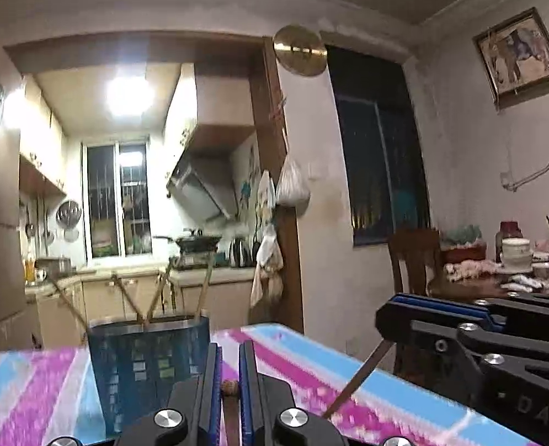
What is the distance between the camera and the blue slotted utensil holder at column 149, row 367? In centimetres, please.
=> 33.6 cm.
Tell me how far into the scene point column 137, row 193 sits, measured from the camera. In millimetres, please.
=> 3614 mm.
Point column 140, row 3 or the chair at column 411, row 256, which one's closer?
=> Point column 140, row 3.
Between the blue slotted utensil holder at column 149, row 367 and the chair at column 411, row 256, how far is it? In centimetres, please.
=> 193.7 cm.
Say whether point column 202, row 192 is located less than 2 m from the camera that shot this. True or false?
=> False.
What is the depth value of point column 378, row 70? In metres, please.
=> 2.270 m.
